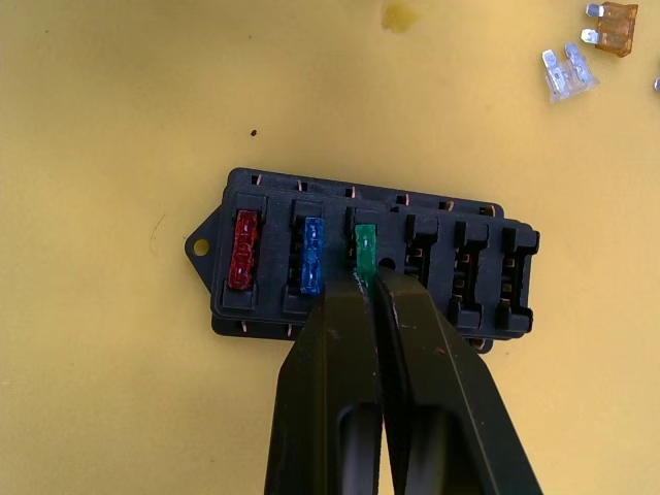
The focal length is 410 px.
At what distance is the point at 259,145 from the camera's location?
13.1 centimetres

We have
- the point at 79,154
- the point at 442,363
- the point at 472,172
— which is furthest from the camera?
the point at 472,172

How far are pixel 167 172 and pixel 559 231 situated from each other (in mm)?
141

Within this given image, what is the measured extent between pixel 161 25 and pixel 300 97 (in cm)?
4.8

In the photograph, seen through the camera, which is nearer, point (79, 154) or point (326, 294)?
point (326, 294)

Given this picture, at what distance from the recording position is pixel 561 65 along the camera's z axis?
0.149m

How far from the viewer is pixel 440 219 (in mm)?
118

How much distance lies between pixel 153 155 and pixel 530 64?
137 mm

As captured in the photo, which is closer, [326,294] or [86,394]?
[326,294]

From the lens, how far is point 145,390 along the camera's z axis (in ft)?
0.411

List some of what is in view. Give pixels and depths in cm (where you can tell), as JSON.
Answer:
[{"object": "pale clear fuse", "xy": [568, 69]}, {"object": "red fuse", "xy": [243, 251], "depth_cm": 10.6}, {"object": "green fuse", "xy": [364, 249], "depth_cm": 10.5}, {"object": "blue fuse", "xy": [312, 259], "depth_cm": 10.7}, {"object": "orange fuse", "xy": [614, 13]}]

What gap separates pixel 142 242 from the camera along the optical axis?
125 mm

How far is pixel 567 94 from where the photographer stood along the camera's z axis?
5.88 inches

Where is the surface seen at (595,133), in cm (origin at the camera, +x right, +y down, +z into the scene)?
(10.2, -4.4, 15.4)

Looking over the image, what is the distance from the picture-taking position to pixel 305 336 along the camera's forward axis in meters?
0.071

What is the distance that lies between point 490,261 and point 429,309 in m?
0.055

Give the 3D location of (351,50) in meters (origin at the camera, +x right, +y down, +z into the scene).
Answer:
(0.007, -0.066, 0.136)

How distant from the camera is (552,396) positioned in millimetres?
153
